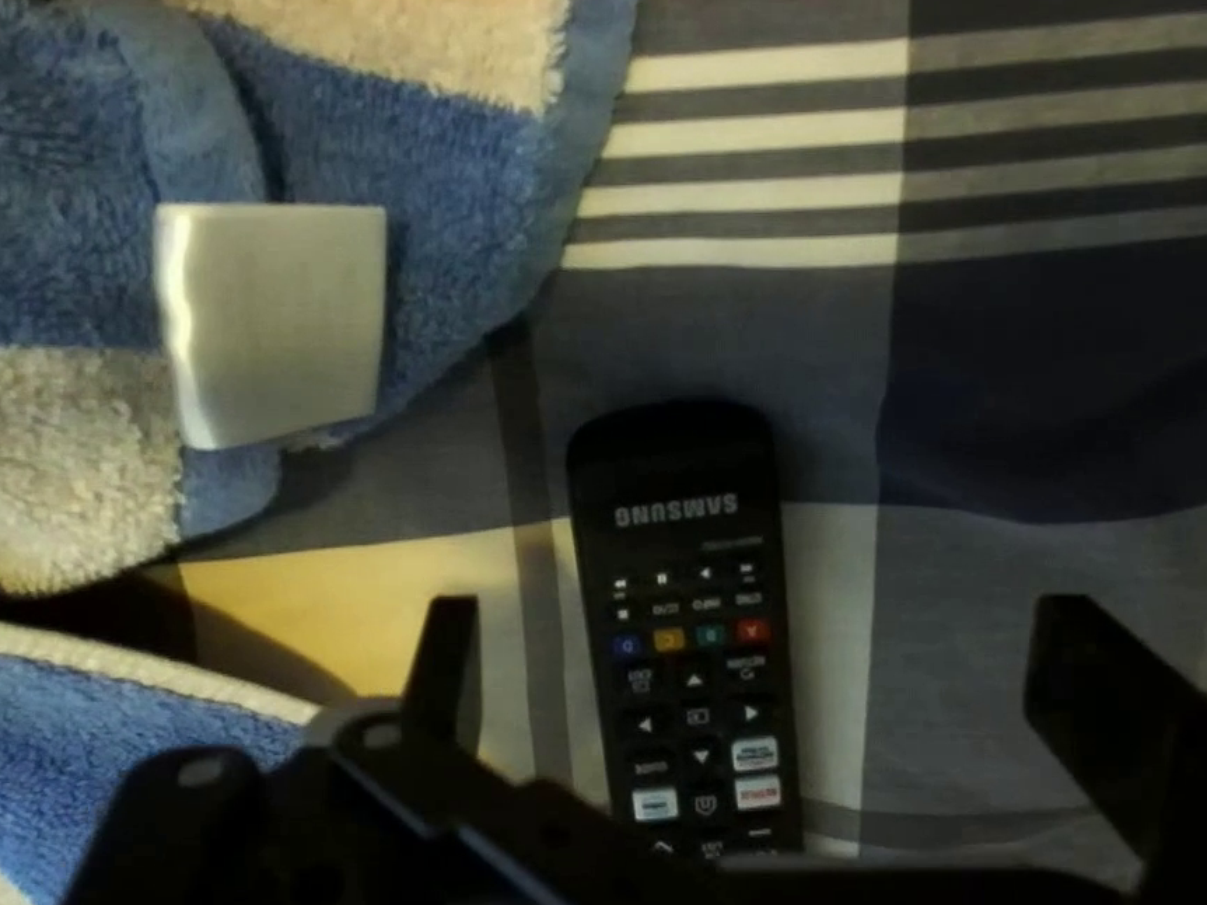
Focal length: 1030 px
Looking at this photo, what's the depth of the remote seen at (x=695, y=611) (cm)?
Estimated at 21.4 centimetres.
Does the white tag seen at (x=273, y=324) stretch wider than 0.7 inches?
Yes
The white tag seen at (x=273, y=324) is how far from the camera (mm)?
I'd say 156 millimetres.
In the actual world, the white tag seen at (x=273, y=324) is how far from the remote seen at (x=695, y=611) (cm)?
My estimate is 10.5 centimetres.
